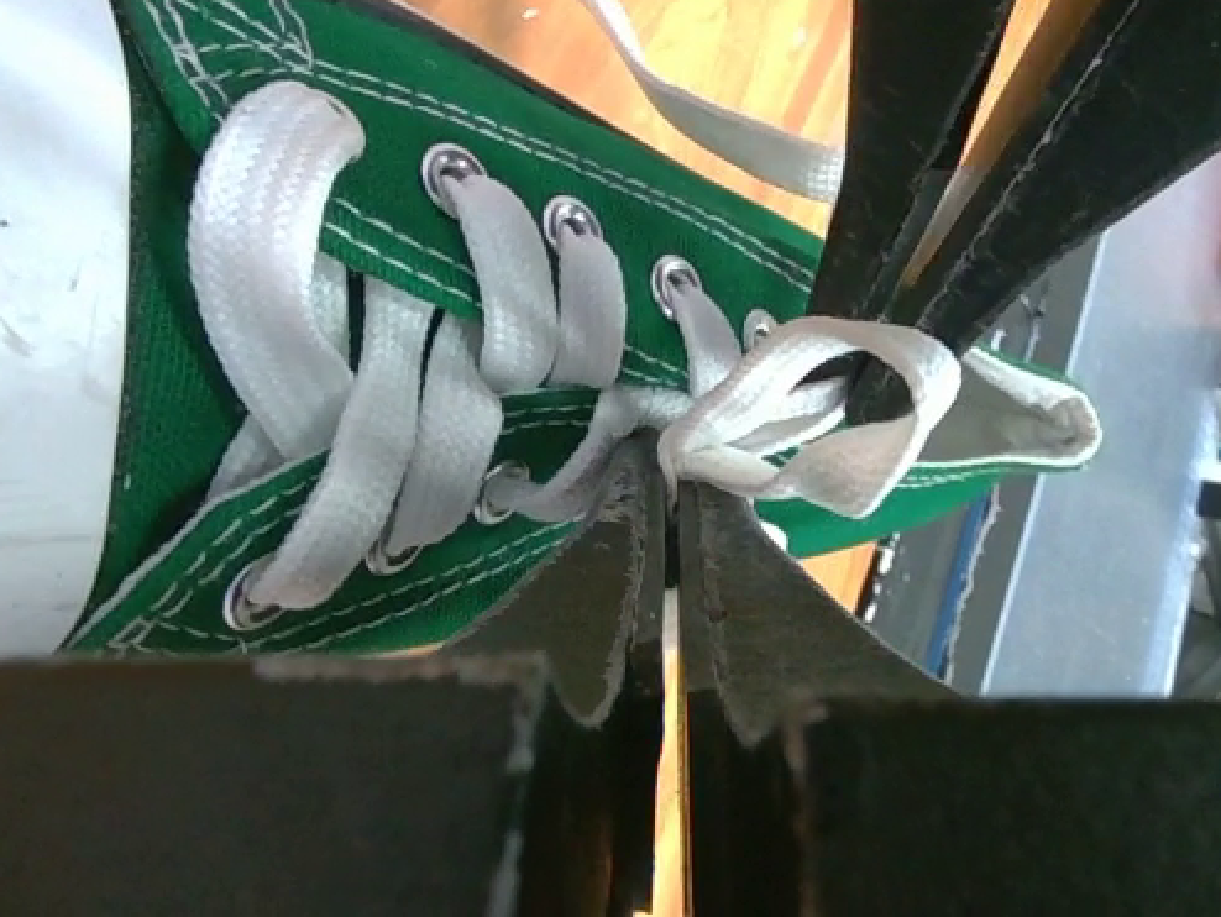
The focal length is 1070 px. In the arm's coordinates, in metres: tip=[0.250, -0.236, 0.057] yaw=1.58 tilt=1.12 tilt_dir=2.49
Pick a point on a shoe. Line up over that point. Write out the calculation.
Shoe: pixel (174, 310)
Going straight down, the gripper lands at: (622, 449)
Gap right in the image ~ -0.066 m
Gap up in the image ~ 0.025 m
Image right, in the arm's axes = (cos(yaw), sin(yaw)) = (cos(1.58), sin(1.58)) = (-0.009, 1.000)
Image up, in the arm's axes = (-sin(yaw), cos(yaw)) = (-1.000, -0.009)
Move = gap right * image right + gap up * image up = -0.066 * (-0.009, 1.000) + 0.025 * (-1.000, -0.009) = (-0.024, -0.066) m
New position = tip + move = (0.250, -0.236) + (-0.024, -0.066) = (0.226, -0.302) m
Distance to move = sqrt((-0.024)**2 + (-0.066)**2) = 0.070 m
Lined up already (within 0.02 m)? 0.070 >= 0.02, so no
